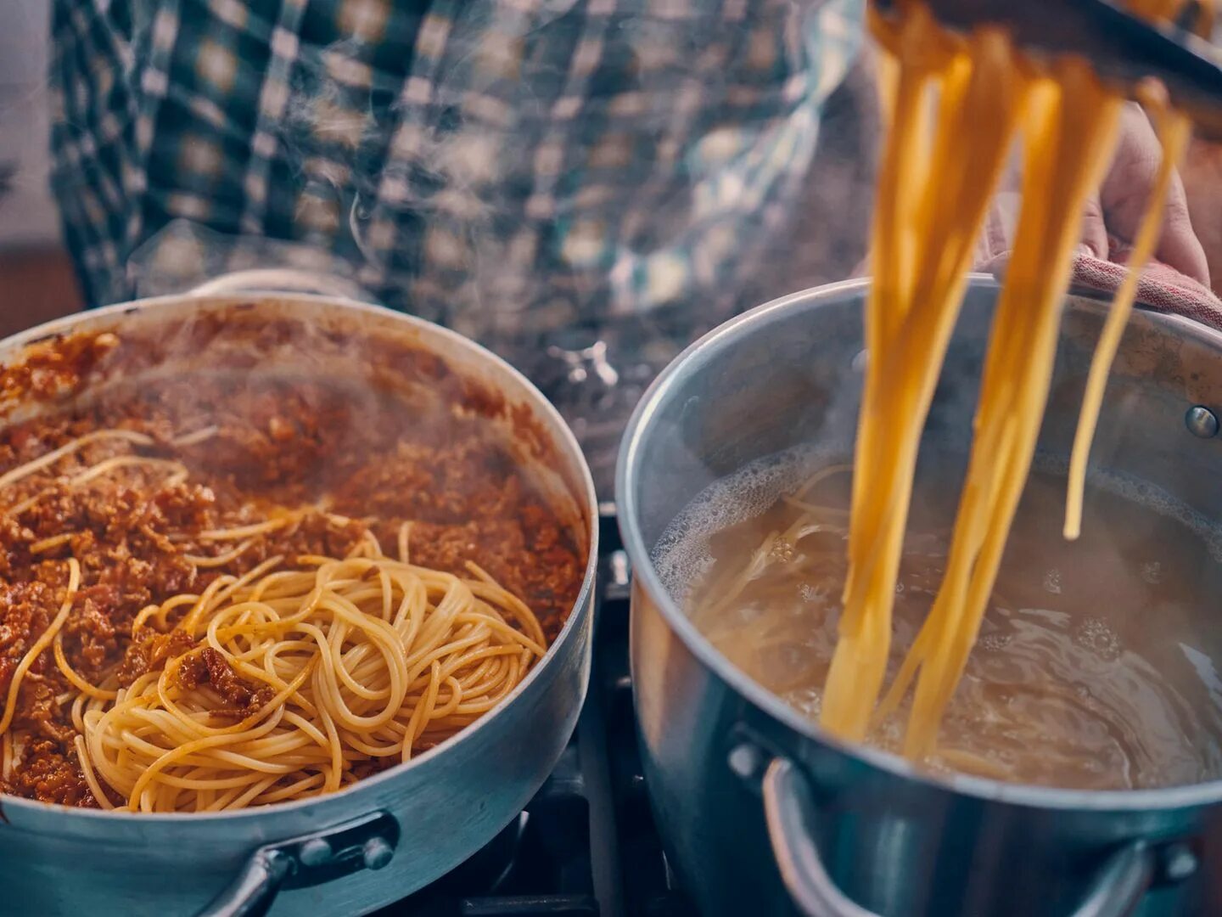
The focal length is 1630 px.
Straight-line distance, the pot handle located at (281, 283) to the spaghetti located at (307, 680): 24 centimetres.
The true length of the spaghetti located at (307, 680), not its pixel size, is 20 centimetres.
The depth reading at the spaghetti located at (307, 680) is 69 centimetres.
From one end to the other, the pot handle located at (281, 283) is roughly 9 centimetres.
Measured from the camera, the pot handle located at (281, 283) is 83 centimetres away.
